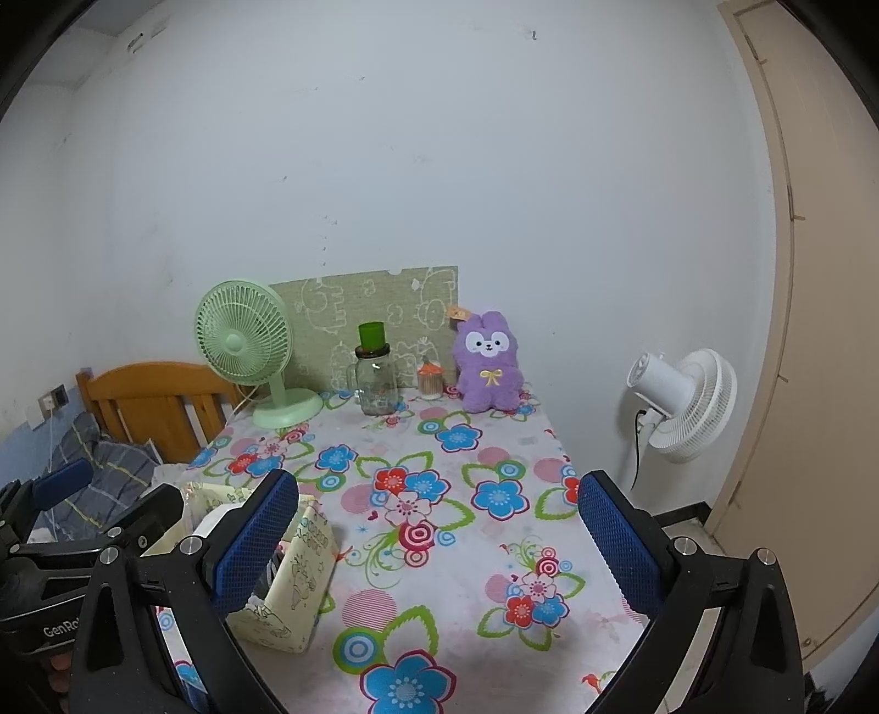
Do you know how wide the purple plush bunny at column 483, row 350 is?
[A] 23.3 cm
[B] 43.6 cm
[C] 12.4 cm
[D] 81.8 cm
C
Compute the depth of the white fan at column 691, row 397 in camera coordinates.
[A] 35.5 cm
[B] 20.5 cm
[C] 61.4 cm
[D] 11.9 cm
C
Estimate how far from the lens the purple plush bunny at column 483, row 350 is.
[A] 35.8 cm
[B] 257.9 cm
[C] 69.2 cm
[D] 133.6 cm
C
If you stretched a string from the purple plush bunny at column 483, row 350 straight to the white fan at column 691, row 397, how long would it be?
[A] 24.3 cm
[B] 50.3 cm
B
